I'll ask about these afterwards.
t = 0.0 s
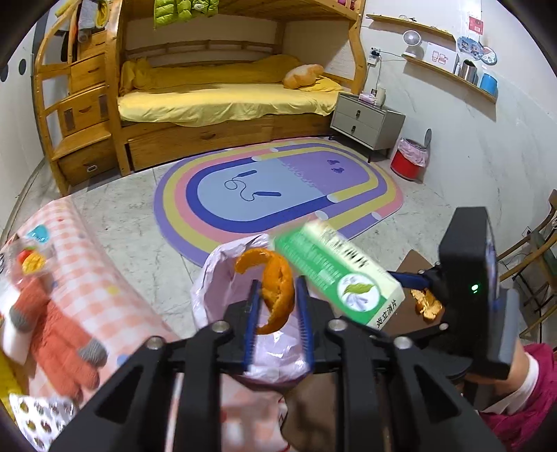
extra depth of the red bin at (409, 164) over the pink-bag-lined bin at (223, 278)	0.911 meters
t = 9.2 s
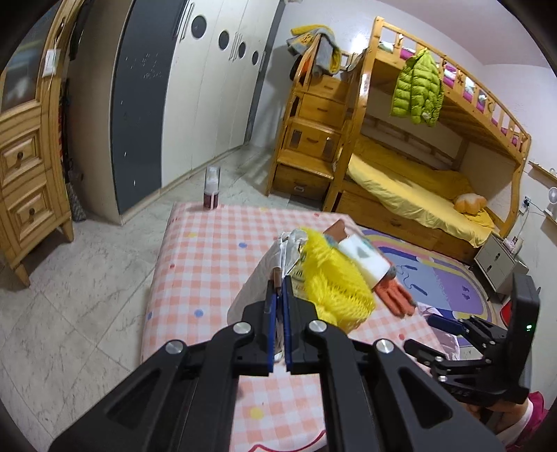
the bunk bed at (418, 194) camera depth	1.448 meters
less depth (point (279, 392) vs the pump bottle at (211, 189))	point (279, 392)
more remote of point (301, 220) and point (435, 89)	point (435, 89)
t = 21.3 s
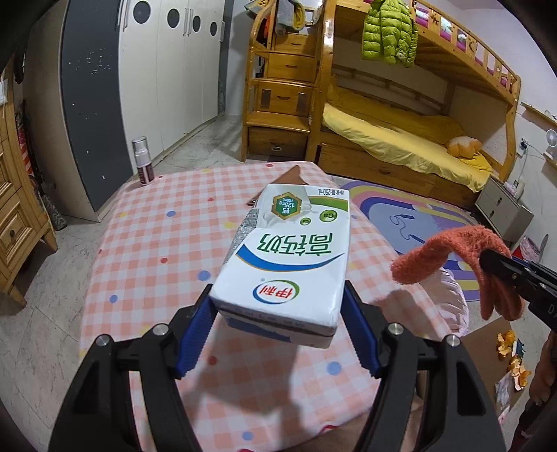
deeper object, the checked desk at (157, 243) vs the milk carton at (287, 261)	the checked desk
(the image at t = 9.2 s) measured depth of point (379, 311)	0.323 meters
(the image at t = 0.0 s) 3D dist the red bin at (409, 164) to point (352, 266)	1.509 meters
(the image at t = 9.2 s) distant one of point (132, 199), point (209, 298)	point (132, 199)
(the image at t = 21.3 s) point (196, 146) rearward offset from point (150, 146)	0.411 meters
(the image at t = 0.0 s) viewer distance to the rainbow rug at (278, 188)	1.033 meters
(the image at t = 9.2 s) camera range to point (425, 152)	2.271 meters
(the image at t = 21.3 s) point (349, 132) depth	1.148 meters
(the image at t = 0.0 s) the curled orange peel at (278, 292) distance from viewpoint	0.110 meters
